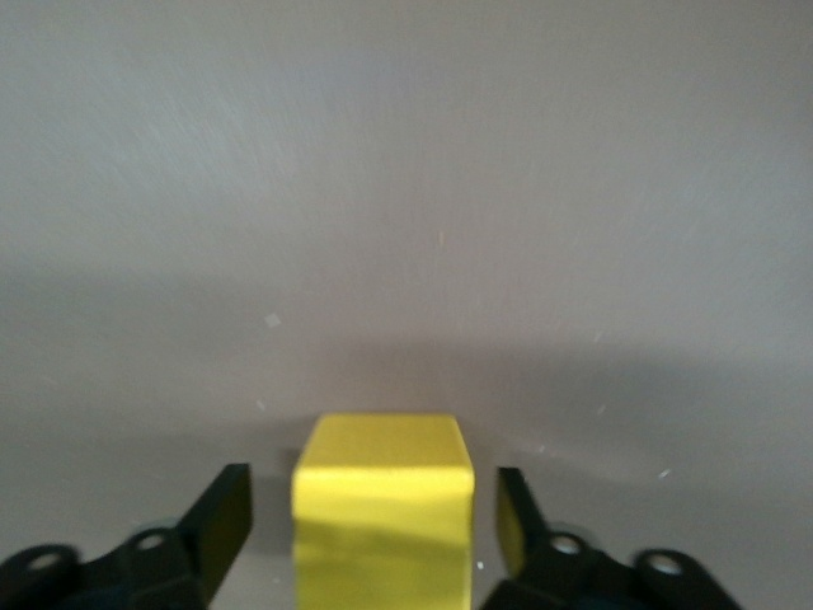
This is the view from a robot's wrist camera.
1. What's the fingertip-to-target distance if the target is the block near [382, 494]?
roughly 3.6 cm
